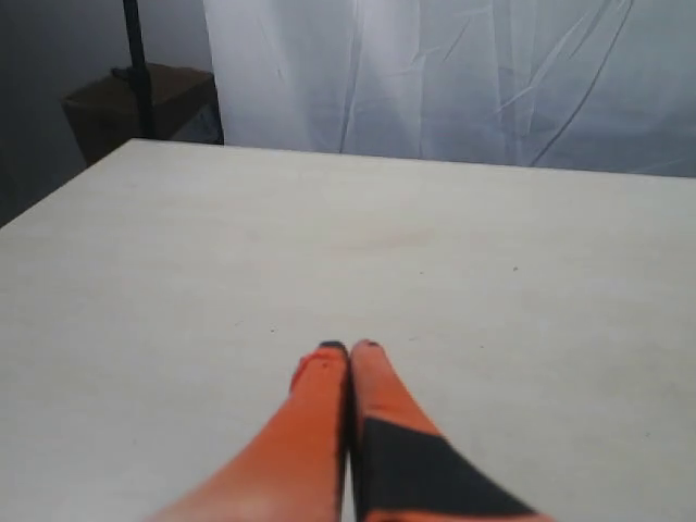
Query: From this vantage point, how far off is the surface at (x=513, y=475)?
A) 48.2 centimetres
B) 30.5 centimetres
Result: B)
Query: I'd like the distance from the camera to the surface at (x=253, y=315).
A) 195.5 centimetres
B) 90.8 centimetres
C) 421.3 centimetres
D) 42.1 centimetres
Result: D)
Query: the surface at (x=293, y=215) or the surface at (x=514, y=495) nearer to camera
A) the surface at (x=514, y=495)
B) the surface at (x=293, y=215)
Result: A)
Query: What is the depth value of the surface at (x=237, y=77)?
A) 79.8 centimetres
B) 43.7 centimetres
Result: A)
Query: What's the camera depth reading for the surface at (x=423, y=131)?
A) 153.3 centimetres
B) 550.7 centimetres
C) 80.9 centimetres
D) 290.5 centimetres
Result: C)
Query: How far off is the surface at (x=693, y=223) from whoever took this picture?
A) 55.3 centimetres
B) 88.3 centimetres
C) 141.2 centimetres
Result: A)
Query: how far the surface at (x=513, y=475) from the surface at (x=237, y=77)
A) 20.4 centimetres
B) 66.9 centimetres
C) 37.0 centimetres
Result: B)
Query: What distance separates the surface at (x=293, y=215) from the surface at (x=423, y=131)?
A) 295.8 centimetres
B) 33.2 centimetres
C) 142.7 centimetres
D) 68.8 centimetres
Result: B)
